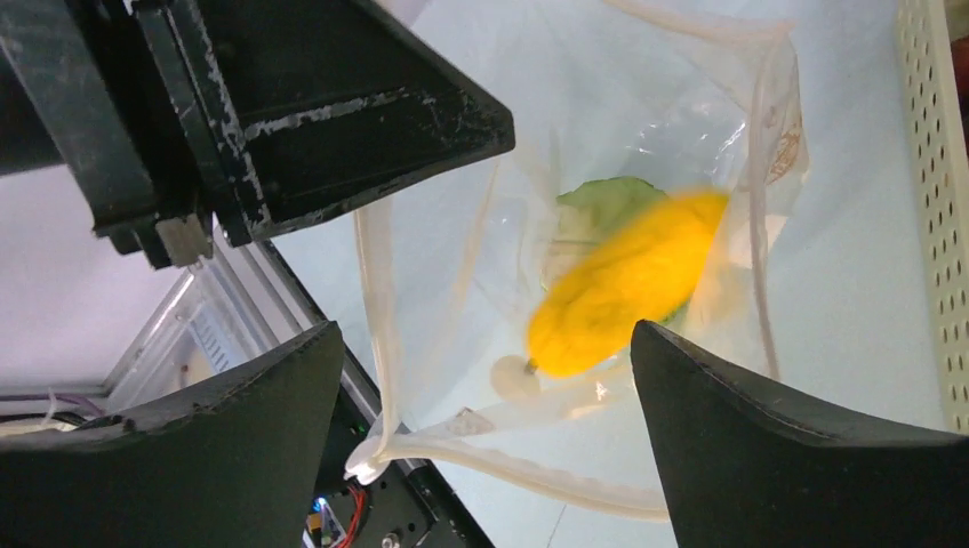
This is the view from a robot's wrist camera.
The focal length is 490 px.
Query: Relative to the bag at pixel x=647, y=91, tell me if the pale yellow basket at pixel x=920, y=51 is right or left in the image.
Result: Right
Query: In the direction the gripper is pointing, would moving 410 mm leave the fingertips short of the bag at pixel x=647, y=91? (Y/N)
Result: N
